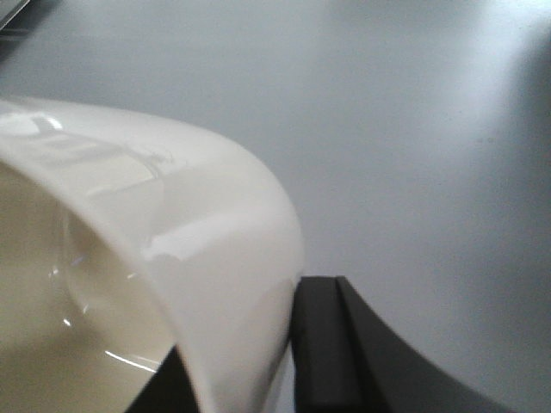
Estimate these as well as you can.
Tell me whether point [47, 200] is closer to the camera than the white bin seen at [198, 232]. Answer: No.
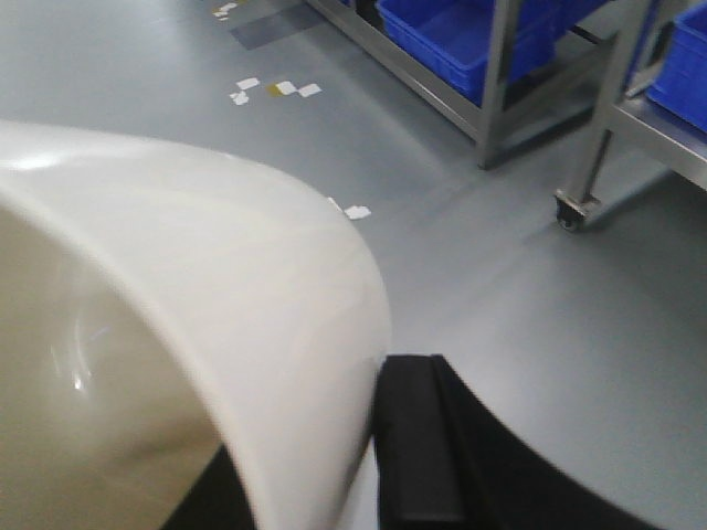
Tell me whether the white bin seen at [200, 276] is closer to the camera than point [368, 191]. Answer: Yes.
